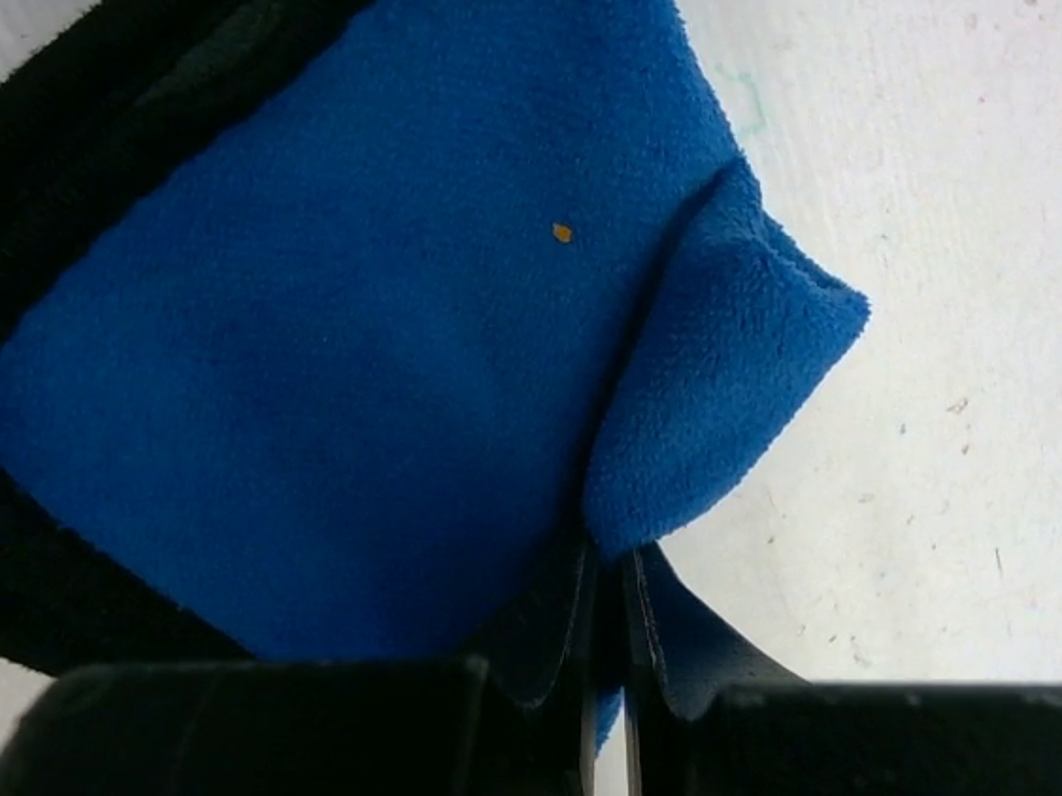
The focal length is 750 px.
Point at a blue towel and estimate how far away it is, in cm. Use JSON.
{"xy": [474, 297], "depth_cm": 12.6}
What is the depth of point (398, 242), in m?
0.122
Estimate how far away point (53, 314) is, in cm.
11.2
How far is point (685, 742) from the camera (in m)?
0.046
